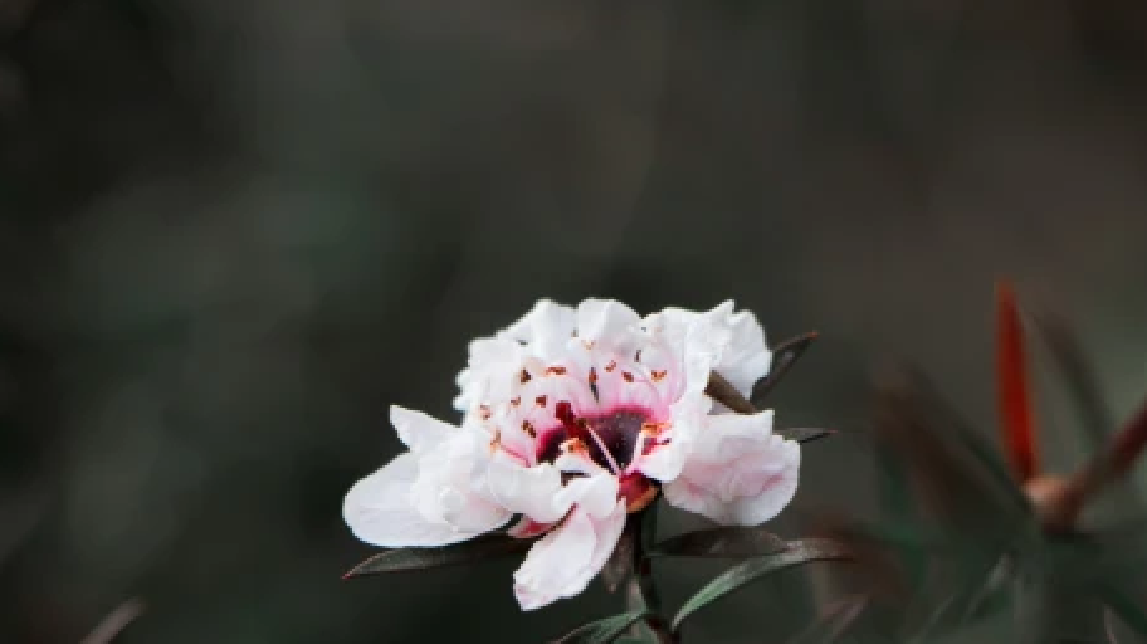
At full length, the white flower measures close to 2 centimeters.
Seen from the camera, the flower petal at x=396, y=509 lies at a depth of 10 centimeters.
